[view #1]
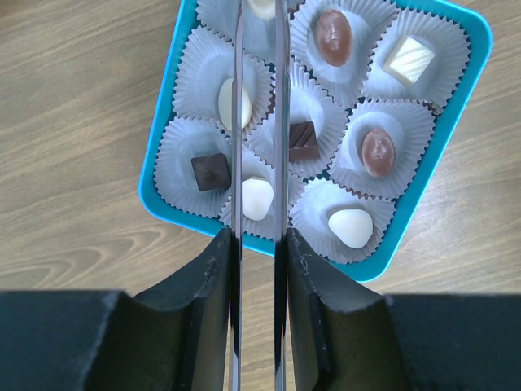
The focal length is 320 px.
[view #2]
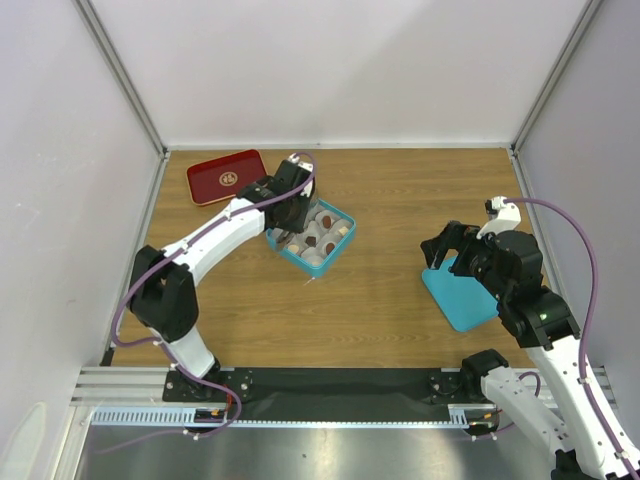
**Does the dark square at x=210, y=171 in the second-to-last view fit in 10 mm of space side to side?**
No.

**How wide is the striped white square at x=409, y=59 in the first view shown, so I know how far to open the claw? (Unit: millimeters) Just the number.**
26

